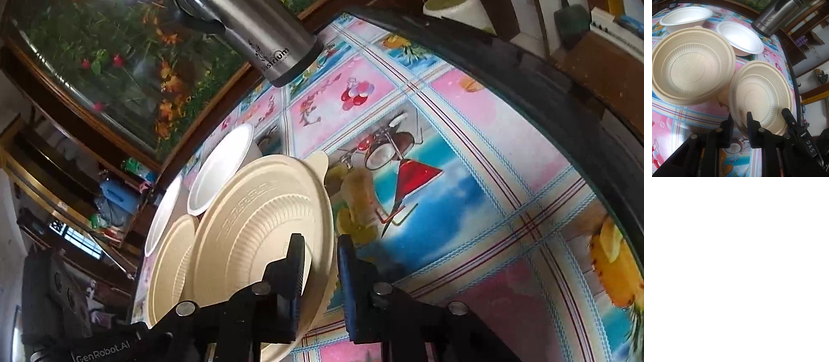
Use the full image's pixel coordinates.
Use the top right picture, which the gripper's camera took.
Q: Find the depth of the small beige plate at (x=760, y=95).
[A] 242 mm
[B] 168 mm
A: B
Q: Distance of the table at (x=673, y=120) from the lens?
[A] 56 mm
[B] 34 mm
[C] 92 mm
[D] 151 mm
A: C
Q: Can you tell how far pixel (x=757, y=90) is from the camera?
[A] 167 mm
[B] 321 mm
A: A
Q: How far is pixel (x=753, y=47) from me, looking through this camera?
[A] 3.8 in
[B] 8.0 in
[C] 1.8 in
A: B
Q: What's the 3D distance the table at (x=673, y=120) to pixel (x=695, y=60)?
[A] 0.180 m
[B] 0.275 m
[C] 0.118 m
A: C
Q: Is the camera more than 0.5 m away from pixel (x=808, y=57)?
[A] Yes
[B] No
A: A
